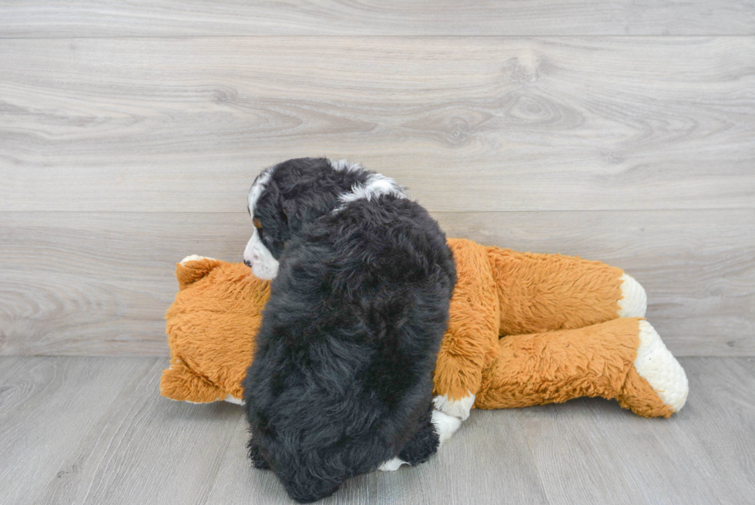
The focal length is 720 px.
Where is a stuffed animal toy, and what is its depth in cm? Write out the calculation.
Position in the image: (480, 343)
Edge pixels: (168, 324), (665, 347)
Size in the image = √((665 − 168)² + (347 − 324)²) = 498 px
True size ≈ 52.0 cm
Depth = focal length × true size / size in the image = 720 × 52.0 / 498 = 75.2 cm
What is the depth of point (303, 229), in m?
0.641
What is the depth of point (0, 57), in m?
0.808
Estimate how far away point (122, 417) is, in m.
0.769
